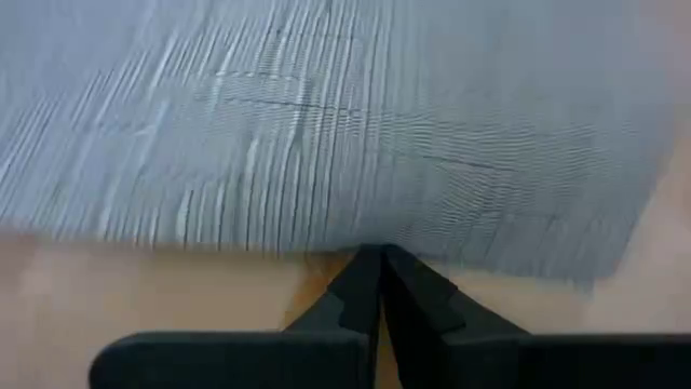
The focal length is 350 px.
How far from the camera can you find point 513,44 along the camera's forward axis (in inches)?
5.14

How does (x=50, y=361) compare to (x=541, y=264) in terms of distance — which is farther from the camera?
(x=541, y=264)

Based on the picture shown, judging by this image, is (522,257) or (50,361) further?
(522,257)

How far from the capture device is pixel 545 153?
0.406ft

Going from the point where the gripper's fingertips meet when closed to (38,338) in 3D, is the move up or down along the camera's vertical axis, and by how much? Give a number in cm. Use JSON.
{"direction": "down", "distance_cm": 2.1}

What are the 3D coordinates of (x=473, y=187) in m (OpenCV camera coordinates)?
(0.043, -0.004, 0.121)

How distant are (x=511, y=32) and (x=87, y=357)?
0.176 meters

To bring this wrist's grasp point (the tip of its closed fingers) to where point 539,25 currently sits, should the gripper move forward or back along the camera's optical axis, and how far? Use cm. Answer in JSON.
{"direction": "forward", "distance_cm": 2.2}

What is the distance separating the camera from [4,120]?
11.7cm

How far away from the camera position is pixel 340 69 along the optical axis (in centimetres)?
12.5

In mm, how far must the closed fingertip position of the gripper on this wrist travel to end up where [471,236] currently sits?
36

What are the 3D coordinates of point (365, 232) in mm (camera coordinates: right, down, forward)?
(6, 12, 121)

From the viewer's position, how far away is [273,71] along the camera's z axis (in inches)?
4.95

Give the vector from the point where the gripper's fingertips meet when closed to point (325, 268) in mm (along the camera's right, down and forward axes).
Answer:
(-18, 4, 6)

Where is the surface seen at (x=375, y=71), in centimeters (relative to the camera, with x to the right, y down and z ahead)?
(1.0, -4.5, 12.4)

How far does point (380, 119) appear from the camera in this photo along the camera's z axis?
120 millimetres

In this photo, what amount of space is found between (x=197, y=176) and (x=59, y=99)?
0.060 m

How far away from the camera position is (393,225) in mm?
120

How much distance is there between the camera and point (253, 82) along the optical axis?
0.410 ft

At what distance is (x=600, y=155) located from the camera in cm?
12.8

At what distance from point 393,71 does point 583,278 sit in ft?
0.341

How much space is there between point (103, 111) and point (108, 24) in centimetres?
3.7

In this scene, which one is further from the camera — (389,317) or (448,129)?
(448,129)

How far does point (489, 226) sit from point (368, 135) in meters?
0.053

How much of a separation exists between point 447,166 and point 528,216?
36mm
